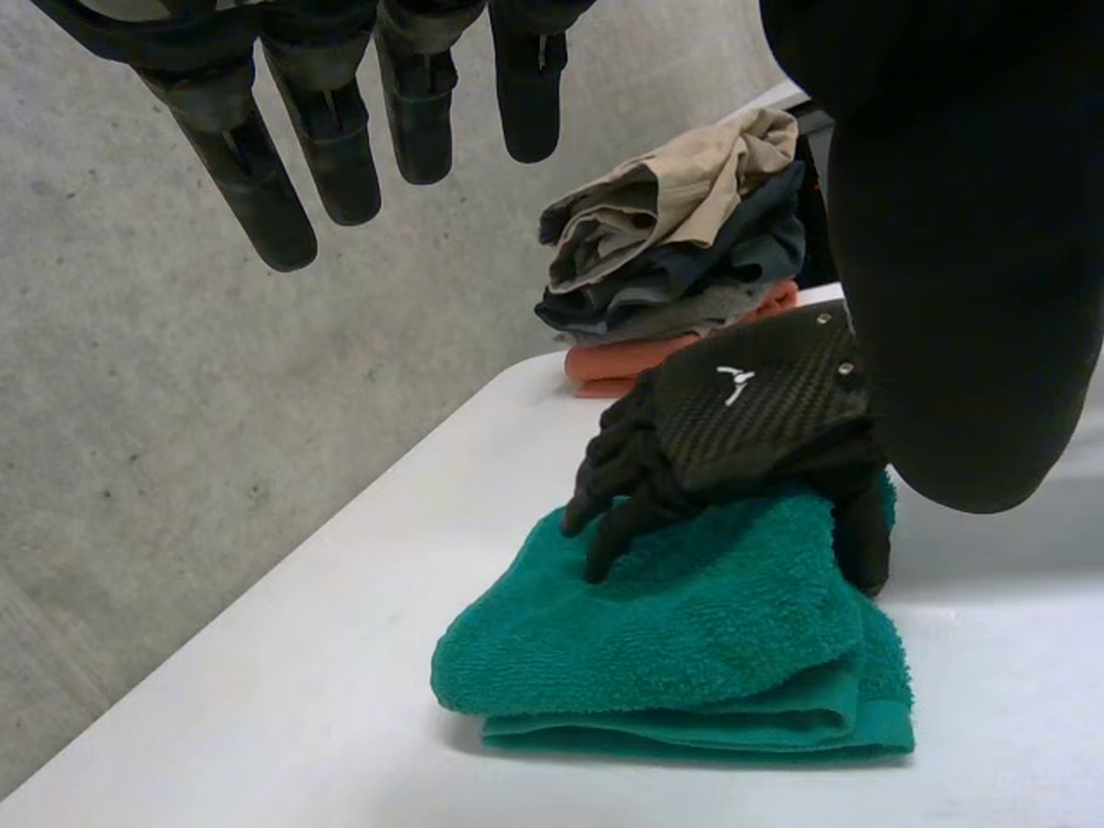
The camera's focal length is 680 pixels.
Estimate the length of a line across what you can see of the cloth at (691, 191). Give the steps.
True size ≈ 25.0 cm
Opposite edges: (556, 257), (796, 140)
Apparent size = √((796 - 556)² + (257 - 140)²) = 267 px
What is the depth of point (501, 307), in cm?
103.1
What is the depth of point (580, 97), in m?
1.274
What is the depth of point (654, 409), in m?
0.314
